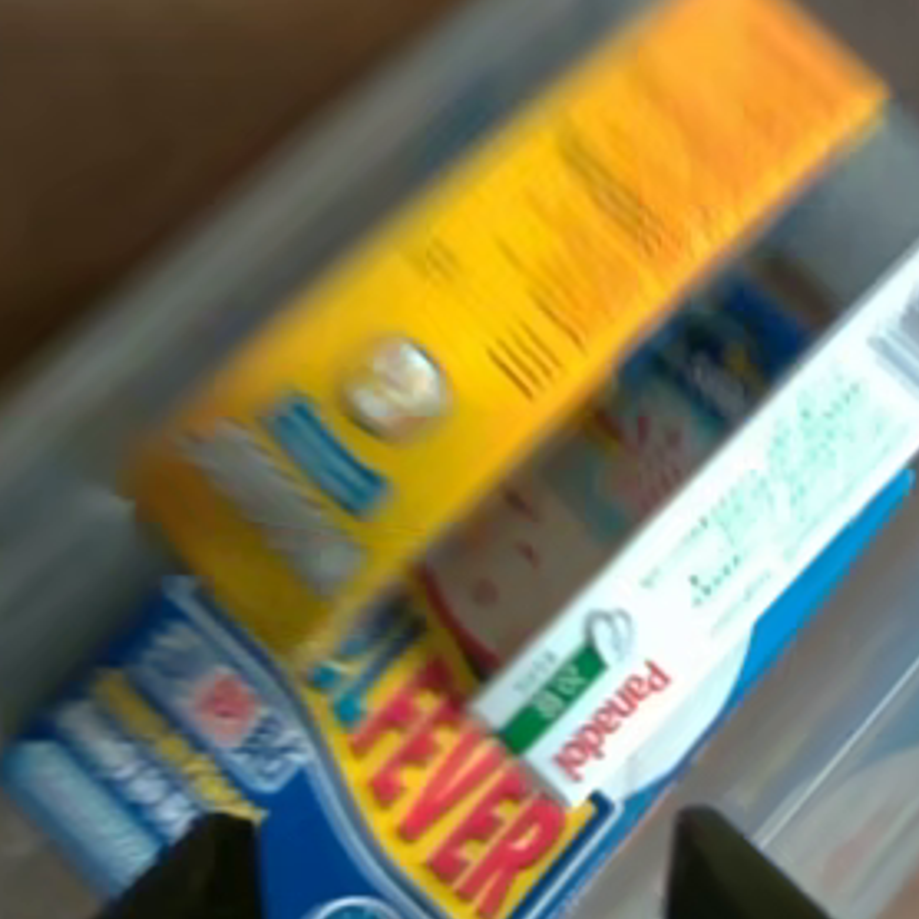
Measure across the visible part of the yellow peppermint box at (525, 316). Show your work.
Physical span ~ 4.2 cm
Opposite edges: (415, 201), (593, 387)
Apparent span = sqrt((593 - 415)**2 + (387 - 201)**2) = 257 px
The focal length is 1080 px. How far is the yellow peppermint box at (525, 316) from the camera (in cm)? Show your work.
Depth = focal length * physical span / apparent span = 1080 * 4.2 / 257 = 17.6 cm
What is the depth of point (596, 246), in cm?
17.6
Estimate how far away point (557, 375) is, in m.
0.171
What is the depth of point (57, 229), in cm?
26.7
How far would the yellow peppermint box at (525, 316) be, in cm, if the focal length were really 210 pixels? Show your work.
Depth = focal length * physical span / apparent span = 210 * 4.2 / 257 = 3.4 cm
